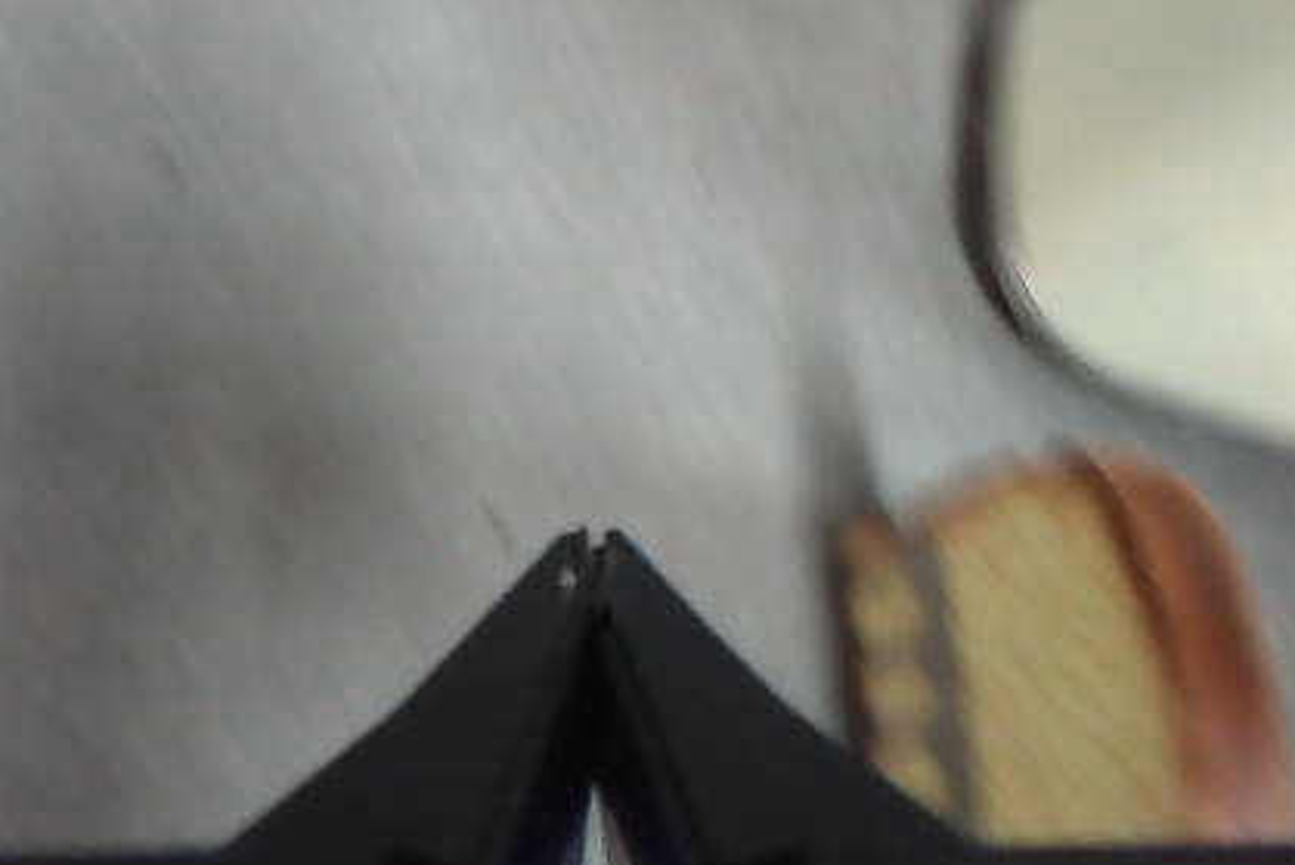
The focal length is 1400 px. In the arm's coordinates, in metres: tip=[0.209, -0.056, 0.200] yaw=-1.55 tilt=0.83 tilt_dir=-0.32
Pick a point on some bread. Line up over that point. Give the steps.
Bread: pixel (1067, 649)
Where the gripper would land: (283, 763)
Gap right in the picture: about 0.125 m
Gap up in the picture: about 0.014 m
Picture right, in the arm's axes = (cos(yaw), sin(yaw)) = (cos(-1.55), sin(-1.55)) = (0.021, -1.000)
Picture up, in the arm's axes = (-sin(yaw), cos(yaw)) = (1.000, 0.021)
Move = gap right * picture right + gap up * picture up = 0.125 * (0.021, -1.000) + 0.014 * (1.000, 0.021) = (0.017, -0.125) m
New position = tip + move = (0.209, -0.056) + (0.017, -0.125) = (0.226, -0.181) m
Length of the move = sqrt(0.017^2 + (-0.125)^2) = 0.126 m
Lined up to begin with (within 0.02 m)? 0.126 >= 0.02, so no
